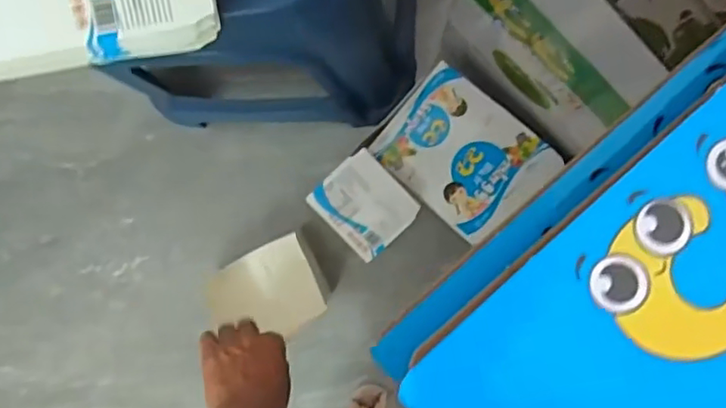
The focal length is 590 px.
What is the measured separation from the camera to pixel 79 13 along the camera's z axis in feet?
1.174

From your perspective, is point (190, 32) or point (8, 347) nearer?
point (190, 32)

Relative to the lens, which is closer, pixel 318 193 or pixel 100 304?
pixel 318 193

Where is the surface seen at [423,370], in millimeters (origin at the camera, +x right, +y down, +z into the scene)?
(20, 54, 191)

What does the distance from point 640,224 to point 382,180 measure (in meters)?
0.494

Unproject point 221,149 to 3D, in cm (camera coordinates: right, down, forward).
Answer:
(-19.7, -7.5, 82.4)

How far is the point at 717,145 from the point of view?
0.182 meters

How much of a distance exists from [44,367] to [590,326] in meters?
0.906

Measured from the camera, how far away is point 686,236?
0.608ft

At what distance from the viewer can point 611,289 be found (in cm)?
18.9

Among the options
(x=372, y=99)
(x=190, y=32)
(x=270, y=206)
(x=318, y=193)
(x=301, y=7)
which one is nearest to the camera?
(x=190, y=32)

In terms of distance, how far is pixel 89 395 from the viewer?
0.883 m

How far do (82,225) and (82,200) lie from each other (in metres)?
0.036

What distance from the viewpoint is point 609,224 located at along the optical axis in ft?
0.608

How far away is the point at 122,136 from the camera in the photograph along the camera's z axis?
830mm

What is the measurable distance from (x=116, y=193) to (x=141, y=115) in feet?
0.407

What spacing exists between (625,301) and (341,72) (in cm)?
45.1

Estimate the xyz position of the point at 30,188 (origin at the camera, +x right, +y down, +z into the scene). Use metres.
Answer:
(-0.488, -0.023, 0.868)

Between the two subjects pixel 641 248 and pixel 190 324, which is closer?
pixel 641 248

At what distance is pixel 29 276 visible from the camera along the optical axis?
0.868m

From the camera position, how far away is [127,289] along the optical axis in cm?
85.7

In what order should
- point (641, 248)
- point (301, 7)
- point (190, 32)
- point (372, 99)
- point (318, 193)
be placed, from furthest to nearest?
point (372, 99), point (318, 193), point (301, 7), point (190, 32), point (641, 248)

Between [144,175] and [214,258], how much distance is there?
15.3 cm
